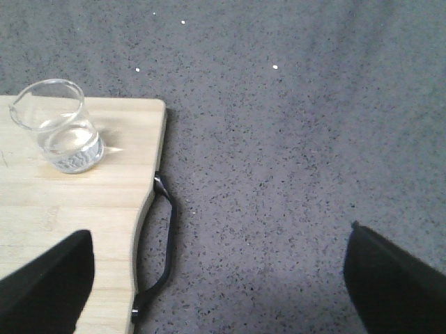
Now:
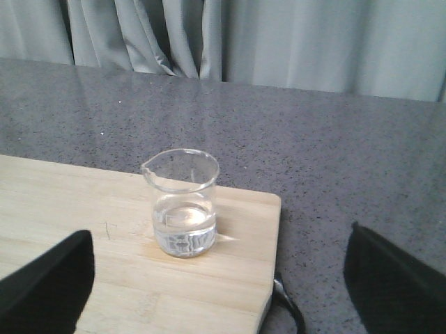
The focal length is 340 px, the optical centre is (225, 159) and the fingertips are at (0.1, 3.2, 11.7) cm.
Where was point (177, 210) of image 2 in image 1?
[62, 133]
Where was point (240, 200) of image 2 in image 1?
[126, 110]
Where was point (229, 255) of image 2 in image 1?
[116, 165]
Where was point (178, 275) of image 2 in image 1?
[72, 189]
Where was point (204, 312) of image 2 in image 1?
[96, 215]
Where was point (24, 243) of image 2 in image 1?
out of view
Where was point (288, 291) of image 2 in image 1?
[170, 183]
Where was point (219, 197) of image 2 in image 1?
[108, 110]
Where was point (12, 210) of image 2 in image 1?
out of view
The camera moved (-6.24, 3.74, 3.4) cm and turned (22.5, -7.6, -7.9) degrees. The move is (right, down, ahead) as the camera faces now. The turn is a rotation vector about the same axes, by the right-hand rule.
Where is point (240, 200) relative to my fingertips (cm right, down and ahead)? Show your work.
In image 1: (126, 110)
Lens distortion: small
Corrected for the turn = (126, 110) rotated by (-22.5, 7.6, 7.9) degrees = (171, 235)
Shift in x = 171 - 240 = -69 px
Pixels from centre = 171 - 225 = -54 px
Depth = (focal length * move right - pixels from centre * move ahead) / shift = (340 * (-6.24) - (-54) * 3.4) / (-69) = (-2121.6 - (-183.6)) / (-69) = -1938 / (-69) = 28.1 cm
Right of the camera = (x - centre x) * depth / focal length = (240 - 225) * 28.1 / 340 = 1.2 cm
Down from the camera = (y - centre y) * depth / focal length = (200 - 159) * 28.1 / 340 = 3.4 cm
From the fingertips = (right, down, depth) - fingertips = (1.2, 3.4, 28.1) - (0.1, 3.2, 11.7) = (1.1, 0.2, 16.4) cm
Would the fingertips close on that exact spot? no
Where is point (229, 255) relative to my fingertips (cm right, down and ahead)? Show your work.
In image 1: (116, 165)
Lens distortion: small
Corrected for the turn = (116, 165) rotated by (-22.5, 7.6, 7.9) degrees = (148, 291)
Shift in x = 148 - 229 = -81 px
Pixels from centre = 148 - 225 = -77 px
Depth = (focal length * move right - pixels from centre * move ahead) / shift = (340 * (-6.24) - (-77) * 3.4) / (-81) = (-2121.6 - (-261.8)) / (-81) = -1859.8 / (-81) = 23.0 cm
Right of the camera = (x - centre x) * depth / focal length = (229 - 225) * 23.0 / 340 = 0.3 cm
Down from the camera = (y - centre y) * depth / focal length = (255 - 159) * 23.0 / 340 = 6.5 cm
From the fingertips = (right, down, depth) - fingertips = (0.3, 6.5, 23.0) - (0.1, 3.2, 11.7) = (0.2, 3.3, 11.3) cm
Would the fingertips close on that exact spot? no
